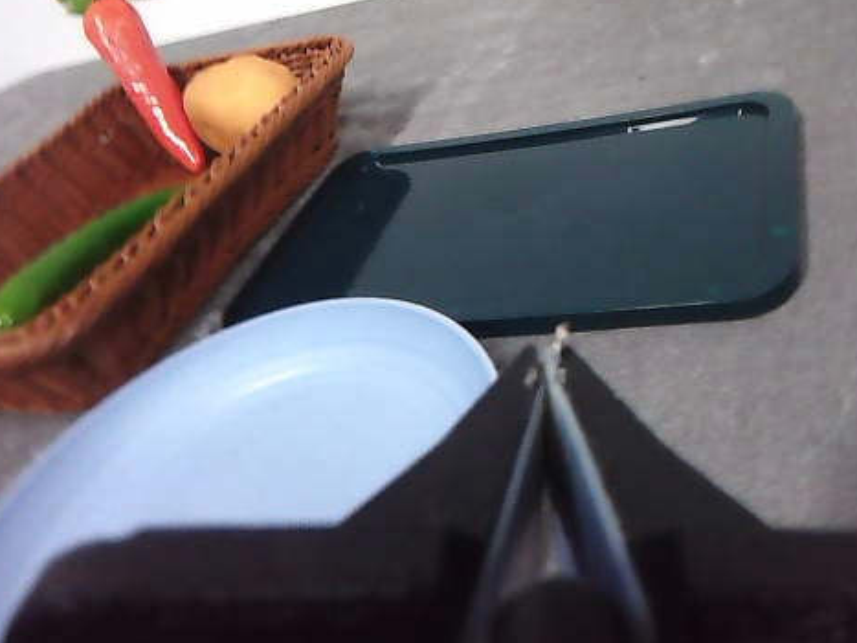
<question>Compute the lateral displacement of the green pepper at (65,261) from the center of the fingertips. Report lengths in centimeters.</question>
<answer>left by 24.3 centimeters</answer>
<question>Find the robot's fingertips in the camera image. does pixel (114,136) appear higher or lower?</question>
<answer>higher</answer>
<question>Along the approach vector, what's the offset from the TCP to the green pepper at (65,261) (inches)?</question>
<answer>10.5 inches</answer>
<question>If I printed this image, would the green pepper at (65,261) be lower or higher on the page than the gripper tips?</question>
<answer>higher</answer>
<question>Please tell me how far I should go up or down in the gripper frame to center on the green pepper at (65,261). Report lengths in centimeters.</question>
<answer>down by 10.6 centimeters</answer>
